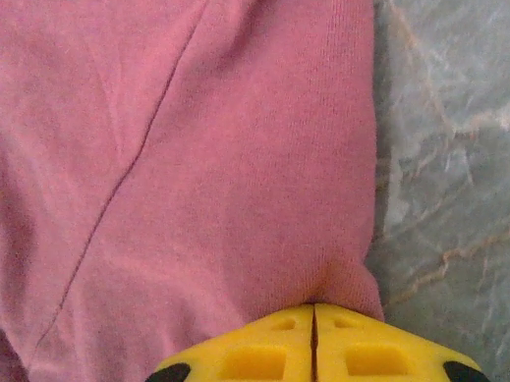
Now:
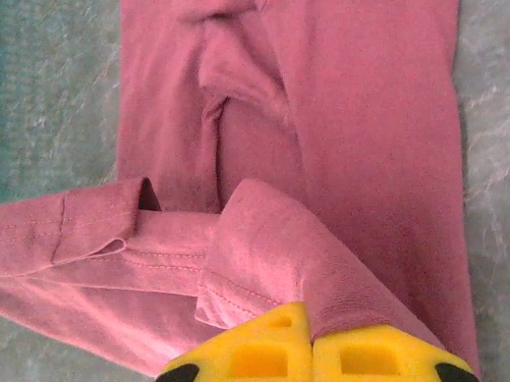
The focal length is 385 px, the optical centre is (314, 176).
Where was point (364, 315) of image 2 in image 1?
moved
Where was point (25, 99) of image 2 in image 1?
out of view
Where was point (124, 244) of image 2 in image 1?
out of view
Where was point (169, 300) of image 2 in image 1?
out of view
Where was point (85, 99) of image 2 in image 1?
out of view
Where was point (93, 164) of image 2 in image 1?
out of view
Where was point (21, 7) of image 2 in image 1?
out of view
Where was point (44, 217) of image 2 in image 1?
out of view
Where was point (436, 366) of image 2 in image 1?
on the gripper
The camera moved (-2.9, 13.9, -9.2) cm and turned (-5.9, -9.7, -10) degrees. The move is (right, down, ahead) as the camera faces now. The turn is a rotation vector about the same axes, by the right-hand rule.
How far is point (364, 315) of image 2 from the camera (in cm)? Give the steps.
Match in image 1: it moved, so can't triangulate
Estimated depth ~ 7.9 cm
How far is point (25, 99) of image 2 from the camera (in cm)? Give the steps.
Match in image 1: out of view, so can't triangulate
Estimated depth ~ 36.8 cm
